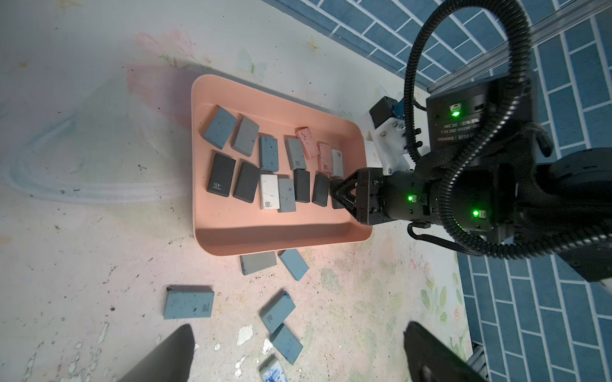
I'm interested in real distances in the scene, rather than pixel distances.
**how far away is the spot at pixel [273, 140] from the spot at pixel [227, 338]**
Approx. 240 mm

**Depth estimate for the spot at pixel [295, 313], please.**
Approx. 301 mm

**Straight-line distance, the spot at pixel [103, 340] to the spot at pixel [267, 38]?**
Approx. 408 mm

